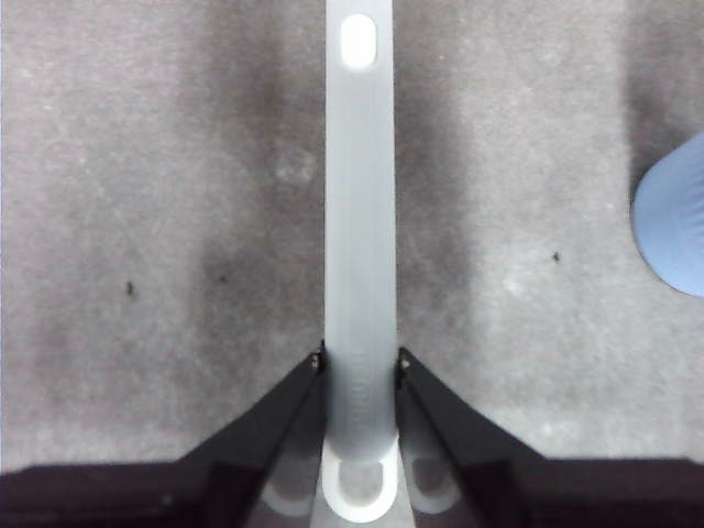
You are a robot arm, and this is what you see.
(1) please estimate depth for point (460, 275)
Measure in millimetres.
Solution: Depth: 178mm.
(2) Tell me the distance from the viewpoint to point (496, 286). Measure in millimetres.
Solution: Maybe 180mm.
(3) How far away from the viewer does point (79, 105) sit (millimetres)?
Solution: Approximately 168mm.
